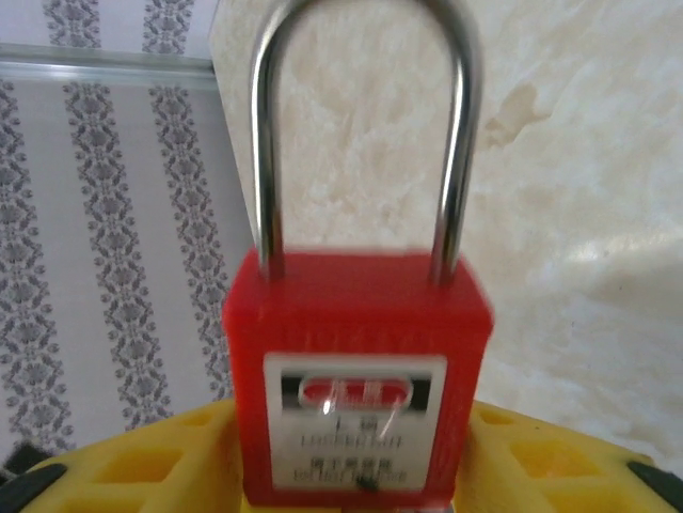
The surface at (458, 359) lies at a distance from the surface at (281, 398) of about 1.1 in.
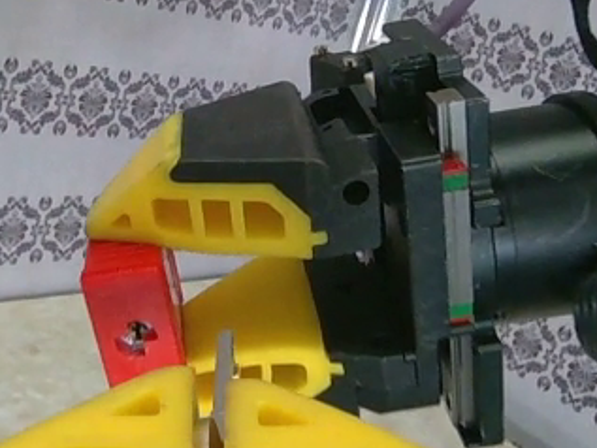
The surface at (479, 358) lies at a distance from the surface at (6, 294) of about 24.3 in.
